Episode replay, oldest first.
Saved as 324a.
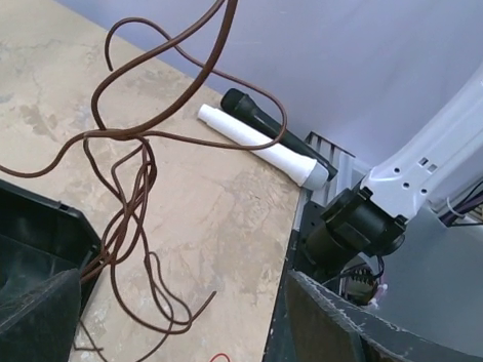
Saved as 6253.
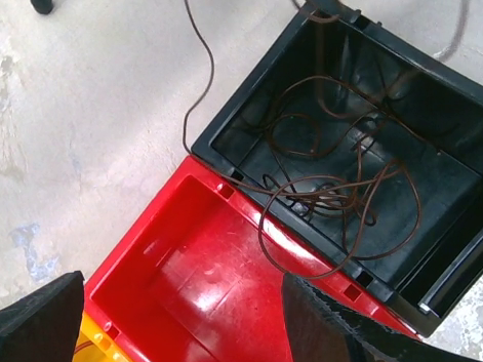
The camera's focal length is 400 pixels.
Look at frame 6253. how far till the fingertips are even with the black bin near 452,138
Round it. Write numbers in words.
Twelve centimetres.

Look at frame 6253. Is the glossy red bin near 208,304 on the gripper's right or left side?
Right.

